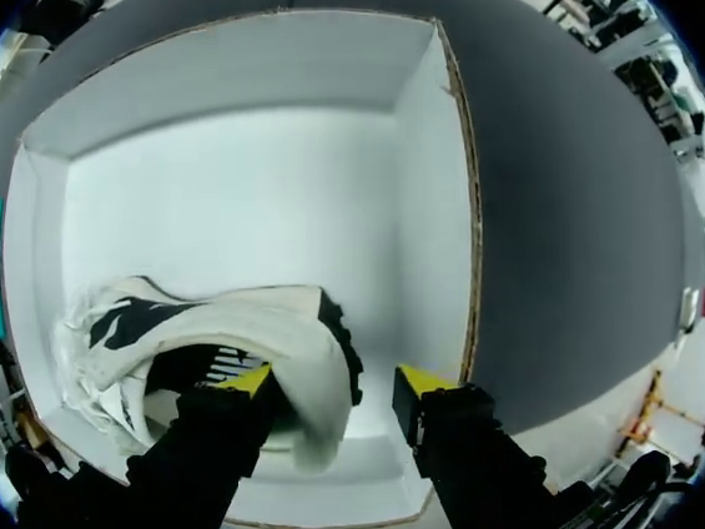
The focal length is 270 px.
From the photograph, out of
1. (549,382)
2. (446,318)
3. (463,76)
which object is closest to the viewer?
(446,318)

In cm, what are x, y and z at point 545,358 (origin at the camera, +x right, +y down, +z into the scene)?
(21.4, 10.1, 21.9)

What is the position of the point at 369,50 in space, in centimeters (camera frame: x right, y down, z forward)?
(1.2, -12.8, 11.9)

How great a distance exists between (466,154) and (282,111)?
0.16 m

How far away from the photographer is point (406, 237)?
0.18 metres

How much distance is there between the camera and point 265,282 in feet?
0.60

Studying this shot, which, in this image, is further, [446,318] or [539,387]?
[539,387]

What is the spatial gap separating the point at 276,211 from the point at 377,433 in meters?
0.20

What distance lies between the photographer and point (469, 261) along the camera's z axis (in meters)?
0.10

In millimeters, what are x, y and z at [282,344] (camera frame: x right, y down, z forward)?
(-30, 34, 106)

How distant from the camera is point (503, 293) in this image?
0.21 m

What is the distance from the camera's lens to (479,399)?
70 millimetres

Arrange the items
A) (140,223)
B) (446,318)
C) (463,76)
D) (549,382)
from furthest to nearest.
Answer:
1. (549,382)
2. (463,76)
3. (140,223)
4. (446,318)

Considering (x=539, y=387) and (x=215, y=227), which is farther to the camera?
(x=539, y=387)

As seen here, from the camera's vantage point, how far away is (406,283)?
7.31 inches

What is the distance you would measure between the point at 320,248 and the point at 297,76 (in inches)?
5.00

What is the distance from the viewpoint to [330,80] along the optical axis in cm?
15.4

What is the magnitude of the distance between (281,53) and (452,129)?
11.1 centimetres

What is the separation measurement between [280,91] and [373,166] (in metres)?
0.09

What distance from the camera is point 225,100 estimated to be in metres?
0.16

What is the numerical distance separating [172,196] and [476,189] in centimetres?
21.5

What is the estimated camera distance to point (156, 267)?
175mm

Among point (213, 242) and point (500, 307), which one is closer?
point (213, 242)
